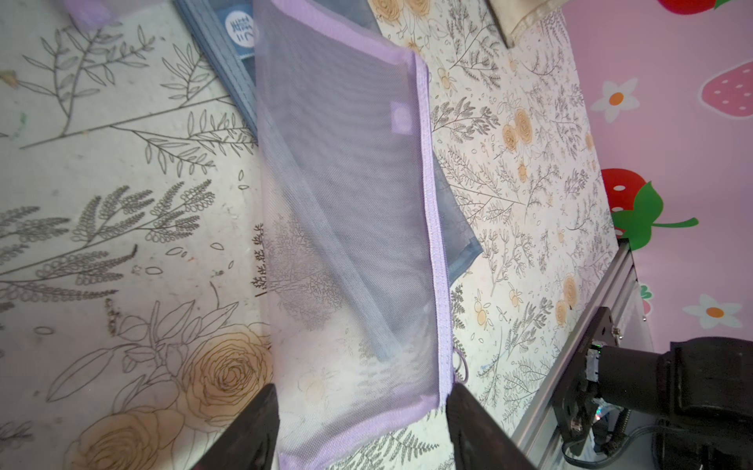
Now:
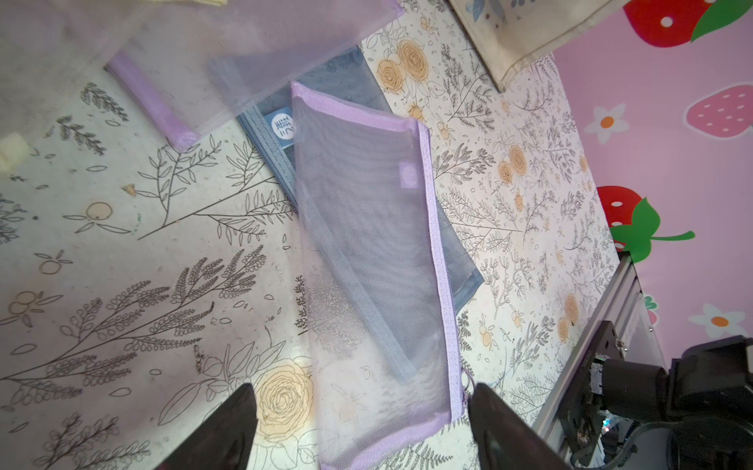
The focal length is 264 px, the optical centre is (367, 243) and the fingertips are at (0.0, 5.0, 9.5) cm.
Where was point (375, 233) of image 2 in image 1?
[359, 184]
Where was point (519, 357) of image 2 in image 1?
[515, 339]
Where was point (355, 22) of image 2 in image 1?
out of view
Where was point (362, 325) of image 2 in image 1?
[338, 291]
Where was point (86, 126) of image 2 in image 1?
out of view
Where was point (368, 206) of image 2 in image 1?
[351, 150]
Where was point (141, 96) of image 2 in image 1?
out of view
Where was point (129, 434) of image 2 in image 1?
[3, 412]
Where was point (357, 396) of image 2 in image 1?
[328, 374]
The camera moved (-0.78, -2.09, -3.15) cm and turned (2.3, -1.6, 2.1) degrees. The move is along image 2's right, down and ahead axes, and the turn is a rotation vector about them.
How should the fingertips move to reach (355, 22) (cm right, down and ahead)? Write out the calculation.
In image 1: out of view, so can't triangulate
Depth by eye ≈ 21.8 cm
Right of the camera ≈ -1.0 cm
Down from the camera ≈ -17.2 cm
Offset = (right, down, depth) - fingertips = (-1.0, -17.2, 21.8) - (0.0, 5.0, 9.5) = (-1.0, -22.2, 12.3) cm
Is that point where the fingertips would close? no
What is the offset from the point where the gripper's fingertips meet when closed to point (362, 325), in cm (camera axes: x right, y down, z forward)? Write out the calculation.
In image 1: (338, 291)
Lens distortion: small, but non-square pixels can throw off triangulation
Depth by eye ≈ 18.2 cm
Right of the camera ≈ -0.4 cm
Down from the camera ≈ 5.3 cm
Offset = (right, down, depth) - fingertips = (-0.4, 5.3, 18.2) - (0.0, 5.0, 9.5) = (-0.4, 0.3, 8.7) cm
Is that point where the fingertips would close? no
